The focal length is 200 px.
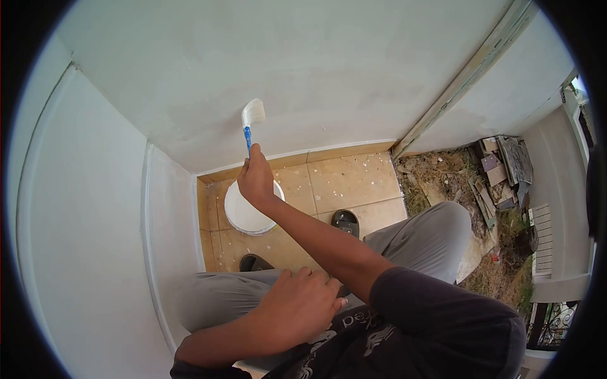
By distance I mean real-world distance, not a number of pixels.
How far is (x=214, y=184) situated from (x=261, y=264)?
390 mm

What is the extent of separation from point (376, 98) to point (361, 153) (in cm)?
35.2

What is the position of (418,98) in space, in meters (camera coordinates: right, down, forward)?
(0.355, -0.295, 0.476)

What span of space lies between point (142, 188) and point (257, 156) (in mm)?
320

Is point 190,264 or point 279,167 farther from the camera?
point 279,167

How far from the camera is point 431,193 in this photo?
93.6cm

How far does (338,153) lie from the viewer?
793 mm

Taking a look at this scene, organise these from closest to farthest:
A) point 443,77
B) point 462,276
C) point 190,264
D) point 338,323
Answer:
1. point 338,323
2. point 443,77
3. point 190,264
4. point 462,276

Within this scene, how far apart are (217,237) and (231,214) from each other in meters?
0.194

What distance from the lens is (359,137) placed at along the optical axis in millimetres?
712

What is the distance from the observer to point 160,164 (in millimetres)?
452

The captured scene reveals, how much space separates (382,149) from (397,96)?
37.6 centimetres

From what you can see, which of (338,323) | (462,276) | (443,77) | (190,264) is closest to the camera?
(338,323)

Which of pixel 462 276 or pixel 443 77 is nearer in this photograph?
pixel 443 77

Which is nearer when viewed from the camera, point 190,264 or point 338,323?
point 338,323

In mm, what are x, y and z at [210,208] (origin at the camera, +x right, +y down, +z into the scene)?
(-390, 63, 741)

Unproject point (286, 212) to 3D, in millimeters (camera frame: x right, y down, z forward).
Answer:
(-36, 38, 380)

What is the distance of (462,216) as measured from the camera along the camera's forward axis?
1.166ft

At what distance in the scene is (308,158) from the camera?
0.793 metres

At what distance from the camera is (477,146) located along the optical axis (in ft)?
3.560

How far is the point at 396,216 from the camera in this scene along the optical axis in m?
0.765

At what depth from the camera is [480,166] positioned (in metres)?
1.007

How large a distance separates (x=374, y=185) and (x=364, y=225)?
0.182 meters
